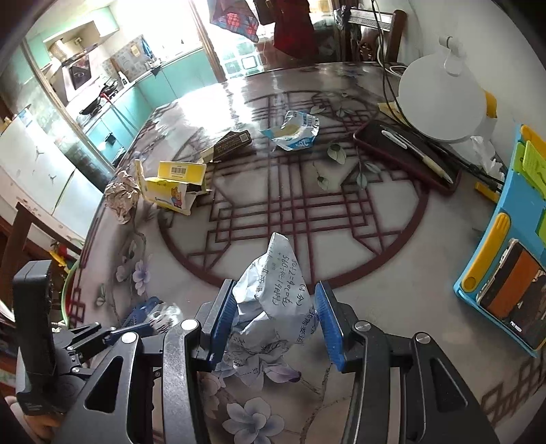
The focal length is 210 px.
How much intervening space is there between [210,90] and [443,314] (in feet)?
2.437

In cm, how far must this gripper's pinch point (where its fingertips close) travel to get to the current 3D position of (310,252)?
9.4

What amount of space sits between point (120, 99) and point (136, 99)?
0.305 meters

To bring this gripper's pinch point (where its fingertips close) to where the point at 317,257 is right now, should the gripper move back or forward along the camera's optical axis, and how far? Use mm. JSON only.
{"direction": "forward", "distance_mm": 81}

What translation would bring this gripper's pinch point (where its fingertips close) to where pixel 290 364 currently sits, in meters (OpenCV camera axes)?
(0.015, 0.087, 0.035)

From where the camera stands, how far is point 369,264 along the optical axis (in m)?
0.194

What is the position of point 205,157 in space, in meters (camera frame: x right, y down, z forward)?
(-0.098, -0.105, 0.280)

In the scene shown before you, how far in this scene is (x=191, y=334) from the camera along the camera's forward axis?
0.231 ft

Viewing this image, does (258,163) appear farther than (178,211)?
Yes

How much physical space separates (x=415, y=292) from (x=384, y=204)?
10.7cm

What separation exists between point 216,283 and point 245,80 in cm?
58.3

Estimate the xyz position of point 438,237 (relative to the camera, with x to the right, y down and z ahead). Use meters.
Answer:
(0.187, 0.008, 0.185)

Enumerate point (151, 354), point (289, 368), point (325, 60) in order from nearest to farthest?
point (151, 354), point (289, 368), point (325, 60)

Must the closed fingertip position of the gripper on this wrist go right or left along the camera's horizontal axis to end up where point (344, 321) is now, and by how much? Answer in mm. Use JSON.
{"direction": "right", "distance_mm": 29}

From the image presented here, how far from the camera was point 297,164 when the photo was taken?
0.279 m

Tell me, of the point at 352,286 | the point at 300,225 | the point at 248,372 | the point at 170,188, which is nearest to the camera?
the point at 248,372

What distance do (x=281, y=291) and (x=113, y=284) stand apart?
301 mm

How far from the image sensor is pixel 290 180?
10.51 inches

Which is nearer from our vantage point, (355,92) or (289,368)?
(289,368)

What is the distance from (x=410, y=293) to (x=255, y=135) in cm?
32.5

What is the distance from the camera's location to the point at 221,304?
91mm

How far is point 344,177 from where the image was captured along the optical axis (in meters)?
0.251

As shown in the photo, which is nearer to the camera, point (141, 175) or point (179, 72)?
point (141, 175)

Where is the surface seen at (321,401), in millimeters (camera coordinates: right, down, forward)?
(44, 154, 140)

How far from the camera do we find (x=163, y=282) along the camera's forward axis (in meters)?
0.235

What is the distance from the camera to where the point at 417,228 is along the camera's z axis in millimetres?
197

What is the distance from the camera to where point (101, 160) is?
1.285m
